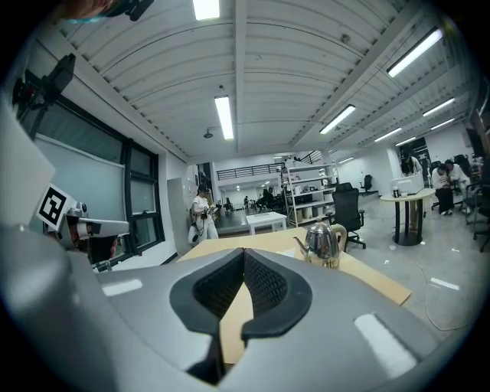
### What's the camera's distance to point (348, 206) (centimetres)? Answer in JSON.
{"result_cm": 163.0}

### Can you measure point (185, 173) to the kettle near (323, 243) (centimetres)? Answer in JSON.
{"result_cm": 399.0}

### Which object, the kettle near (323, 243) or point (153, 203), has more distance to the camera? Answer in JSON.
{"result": "point (153, 203)"}

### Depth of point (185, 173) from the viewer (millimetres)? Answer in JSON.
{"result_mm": 3539}

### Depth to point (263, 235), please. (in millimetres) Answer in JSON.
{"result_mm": 997}

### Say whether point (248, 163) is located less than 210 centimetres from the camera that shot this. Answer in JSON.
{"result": false}

